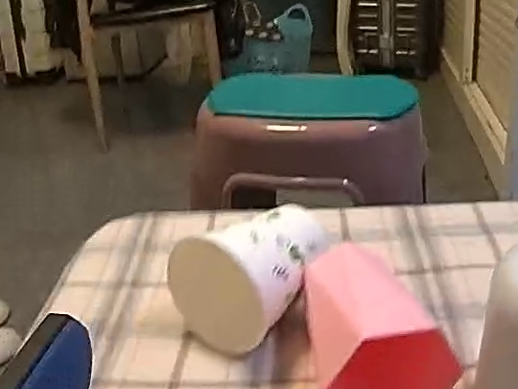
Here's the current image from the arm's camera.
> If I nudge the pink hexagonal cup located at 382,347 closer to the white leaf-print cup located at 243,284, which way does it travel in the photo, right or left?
left
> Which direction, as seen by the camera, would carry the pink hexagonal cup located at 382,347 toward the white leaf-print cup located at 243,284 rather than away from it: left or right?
left
